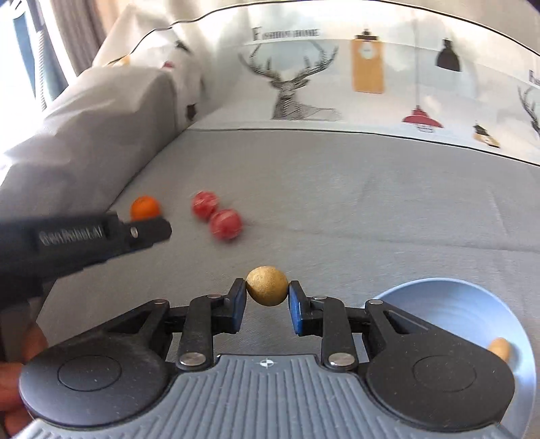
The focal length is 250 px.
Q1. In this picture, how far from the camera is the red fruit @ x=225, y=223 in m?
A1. approximately 0.249m

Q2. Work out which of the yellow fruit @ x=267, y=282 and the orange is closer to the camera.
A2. the yellow fruit

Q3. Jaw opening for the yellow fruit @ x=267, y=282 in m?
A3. approximately 0.022m

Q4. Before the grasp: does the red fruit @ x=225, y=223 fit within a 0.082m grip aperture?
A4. yes

